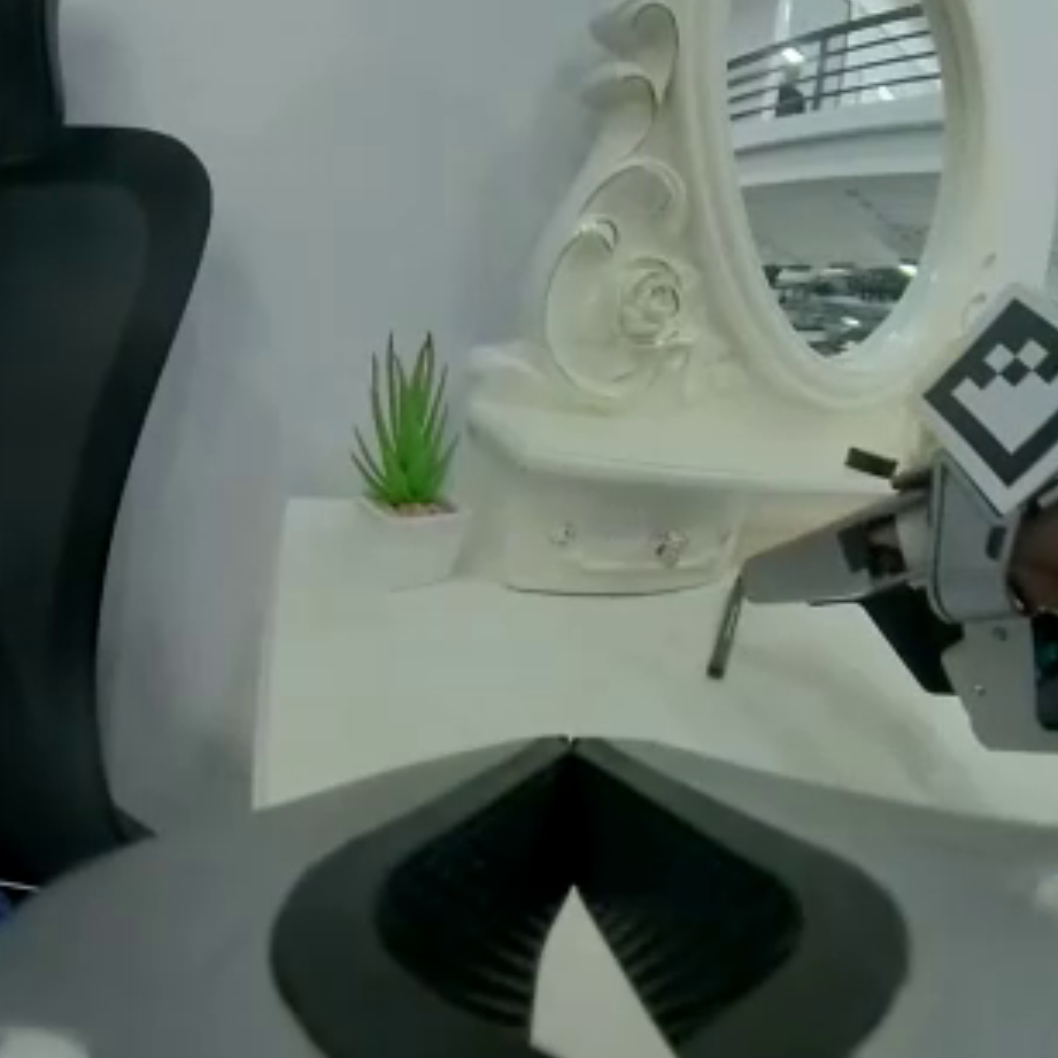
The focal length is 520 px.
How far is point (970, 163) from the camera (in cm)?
52.5
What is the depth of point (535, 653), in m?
0.251
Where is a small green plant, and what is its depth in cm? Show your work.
Pixel: (404, 477)
Edges: (403, 367), (403, 511)
Span in pixels = 511 - 367 = 144 px
True span ~ 7.9 cm
Distance from the camera = focal length * true span / span in pixels = 520 * 7.9 / 144 = 28.5 cm
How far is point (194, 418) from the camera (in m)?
0.366
